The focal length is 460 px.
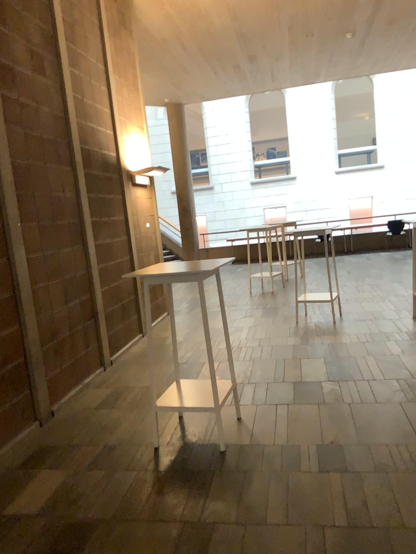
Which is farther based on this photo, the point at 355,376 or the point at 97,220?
the point at 97,220

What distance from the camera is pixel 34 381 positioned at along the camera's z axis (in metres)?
3.53

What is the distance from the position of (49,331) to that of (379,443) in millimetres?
2636

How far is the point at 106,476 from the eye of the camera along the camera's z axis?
2.77 m

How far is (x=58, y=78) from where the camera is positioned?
4410mm

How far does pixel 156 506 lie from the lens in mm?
2420

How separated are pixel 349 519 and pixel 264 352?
8.59 feet

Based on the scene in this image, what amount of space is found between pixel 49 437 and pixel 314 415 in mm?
1918

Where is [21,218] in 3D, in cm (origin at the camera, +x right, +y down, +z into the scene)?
(-143, -43, 350)

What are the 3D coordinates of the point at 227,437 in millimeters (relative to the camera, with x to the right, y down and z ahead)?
(125, 1085, 3066)

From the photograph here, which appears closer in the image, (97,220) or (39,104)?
(39,104)

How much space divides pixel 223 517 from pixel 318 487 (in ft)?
1.79

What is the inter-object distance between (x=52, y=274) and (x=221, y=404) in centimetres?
191

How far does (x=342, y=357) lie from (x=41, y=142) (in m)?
3.37

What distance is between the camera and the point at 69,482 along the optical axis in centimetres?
274

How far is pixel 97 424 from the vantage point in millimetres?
3488

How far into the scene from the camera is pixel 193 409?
301 centimetres

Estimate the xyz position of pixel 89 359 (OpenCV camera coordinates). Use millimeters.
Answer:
(-1177, 824, 4492)

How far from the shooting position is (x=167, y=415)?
3.16 m

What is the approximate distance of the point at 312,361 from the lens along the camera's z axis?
437cm
